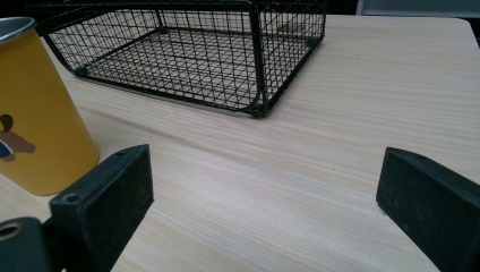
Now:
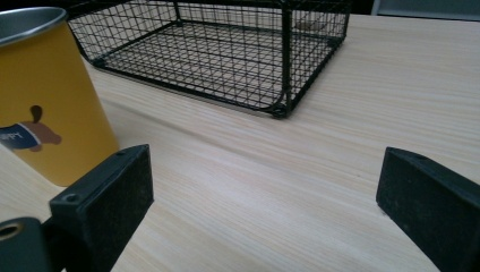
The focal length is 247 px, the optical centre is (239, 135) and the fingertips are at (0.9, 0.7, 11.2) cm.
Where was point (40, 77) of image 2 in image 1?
[9, 85]
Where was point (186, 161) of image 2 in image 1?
[166, 164]
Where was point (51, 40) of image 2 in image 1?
[18, 48]
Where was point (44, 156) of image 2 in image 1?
[19, 166]
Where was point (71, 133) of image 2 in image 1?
[47, 141]
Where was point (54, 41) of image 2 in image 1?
[22, 49]
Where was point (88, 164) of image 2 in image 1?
[69, 173]
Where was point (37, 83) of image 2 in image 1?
[6, 92]
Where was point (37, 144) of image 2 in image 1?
[10, 154]
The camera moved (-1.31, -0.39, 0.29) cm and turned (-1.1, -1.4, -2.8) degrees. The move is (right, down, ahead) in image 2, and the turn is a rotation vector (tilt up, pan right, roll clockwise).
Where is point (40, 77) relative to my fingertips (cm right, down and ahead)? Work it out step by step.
Match in image 1: (9, 85)
Lens distortion: small
Corrected for the turn = (9, 85) rotated by (1.1, 1.4, 2.8) degrees = (22, 70)
Parallax in x = 22 - 40 = -18 px
Pixels from centre = 22 - 239 = -217 px
Depth = (focal length * move right - pixels from centre * move ahead) / parallax = (247 * (-1.31) - (-217) * 0.29) / (-18) = (-323.57 - (-62.93)) / (-18) = -260.64 / (-18) = 14.5 cm
Right of the camera ≈ -11.8 cm
Down from the camera ≈ -3.5 cm
Offset = (right, down, depth) - fingertips = (-11.8, -3.5, 14.5) - (0.9, 0.7, 11.2) = (-12.7, -4.2, 3.3) cm
Between the fingers? no
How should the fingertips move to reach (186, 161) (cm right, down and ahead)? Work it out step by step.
Match in image 1: (166, 164)
Lens distortion: small
Corrected for the turn = (166, 164) rotated by (1.1, 1.4, 2.8) degrees = (171, 156)
Parallax in x = 171 - 186 = -15 px
Pixels from centre = 171 - 239 = -68 px
Depth = (focal length * move right - pixels from centre * move ahead) / parallax = (247 * (-1.31) - (-68) * 0.29) / (-15) = (-323.57 - (-19.72)) / (-15) = -303.85 / (-15) = 20.3 cm
Right of the camera = (x - centre x) * depth / focal length = (186 - 239) * 20.3 / 247 = -4.4 cm
Down from the camera = (y - centre y) * depth / focal length = (161 - 135) * 20.3 / 247 = 2.1 cm
Offset = (right, down, depth) - fingertips = (-4.4, 2.1, 20.3) - (0.9, 0.7, 11.2) = (-5.3, 1.4, 9.1) cm
Between the fingers? no
